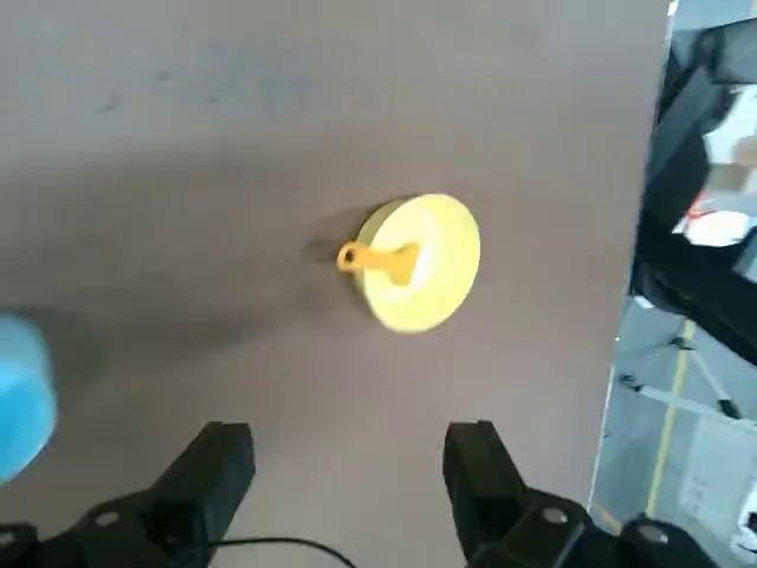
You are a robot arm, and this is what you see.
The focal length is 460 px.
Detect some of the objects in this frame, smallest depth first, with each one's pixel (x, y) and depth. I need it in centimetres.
1. blue cup: [27, 397]; 23.4 cm
2. yellow bowl: [447, 236]; 42.5 cm
3. black office chair: [706, 285]; 85.4 cm

